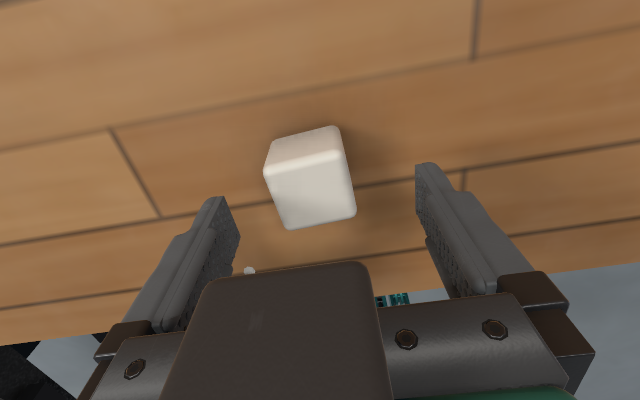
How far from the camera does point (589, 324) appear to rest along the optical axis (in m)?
1.582

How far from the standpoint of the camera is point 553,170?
0.212 meters

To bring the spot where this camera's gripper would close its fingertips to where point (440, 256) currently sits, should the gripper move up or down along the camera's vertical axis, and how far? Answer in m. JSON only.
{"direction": "down", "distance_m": 0.021}

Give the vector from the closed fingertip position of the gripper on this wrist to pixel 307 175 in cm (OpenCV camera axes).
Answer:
(-0.7, -1.4, 0.3)

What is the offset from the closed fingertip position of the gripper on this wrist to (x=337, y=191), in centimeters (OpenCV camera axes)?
(0.9, -0.6, 0.8)

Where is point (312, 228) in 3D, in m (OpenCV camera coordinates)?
(-0.006, 0.022, 0.237)

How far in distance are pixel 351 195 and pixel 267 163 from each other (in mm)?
49

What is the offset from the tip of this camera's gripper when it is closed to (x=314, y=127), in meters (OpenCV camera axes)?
(-0.004, -0.047, 0.035)

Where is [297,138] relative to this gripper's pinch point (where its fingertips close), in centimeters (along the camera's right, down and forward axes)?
(-1.4, -3.8, 2.5)

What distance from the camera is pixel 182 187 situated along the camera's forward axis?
216 mm

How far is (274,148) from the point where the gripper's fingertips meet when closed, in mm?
47

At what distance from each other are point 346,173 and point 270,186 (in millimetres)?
41

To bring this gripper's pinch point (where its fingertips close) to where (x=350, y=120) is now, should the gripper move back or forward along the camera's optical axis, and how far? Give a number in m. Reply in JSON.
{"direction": "forward", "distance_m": 0.033}

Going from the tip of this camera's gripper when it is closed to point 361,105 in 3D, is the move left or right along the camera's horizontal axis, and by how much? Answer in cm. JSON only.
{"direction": "right", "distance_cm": 2.5}

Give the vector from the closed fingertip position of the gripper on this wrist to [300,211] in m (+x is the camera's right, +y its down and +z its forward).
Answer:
(-0.012, 0.005, 0.015)

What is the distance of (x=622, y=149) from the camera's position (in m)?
0.204

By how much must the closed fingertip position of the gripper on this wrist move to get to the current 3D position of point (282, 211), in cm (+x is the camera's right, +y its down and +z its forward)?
(-2.2, 0.5, 1.5)

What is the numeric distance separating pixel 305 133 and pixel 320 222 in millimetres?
55

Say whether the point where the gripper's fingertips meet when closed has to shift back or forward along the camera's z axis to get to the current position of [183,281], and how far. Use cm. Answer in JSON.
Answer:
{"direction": "back", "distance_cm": 5.1}

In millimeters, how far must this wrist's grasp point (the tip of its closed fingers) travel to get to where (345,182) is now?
18
